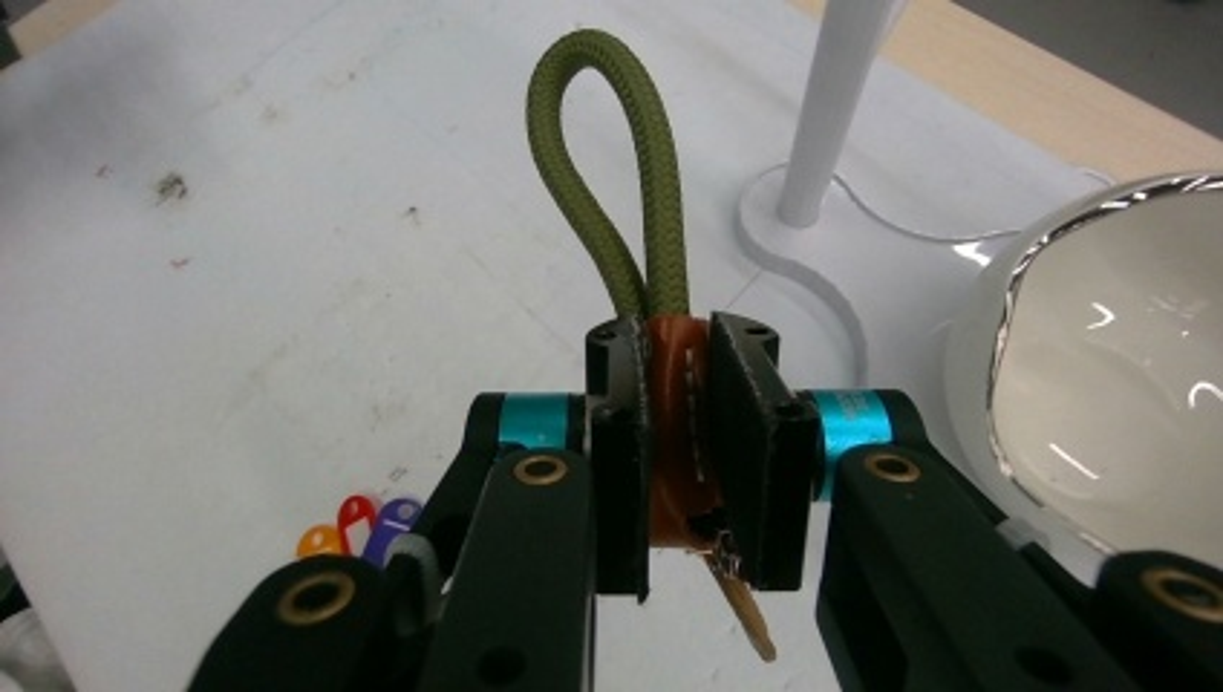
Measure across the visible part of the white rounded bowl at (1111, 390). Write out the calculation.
True size: about 10.6 cm
Edge pixels: (1083, 200), (1083, 540)
Size in pixels = 540 - 200 = 340 px
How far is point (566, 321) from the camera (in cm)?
31.1
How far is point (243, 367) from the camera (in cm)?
32.3
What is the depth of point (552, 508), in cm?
6.4
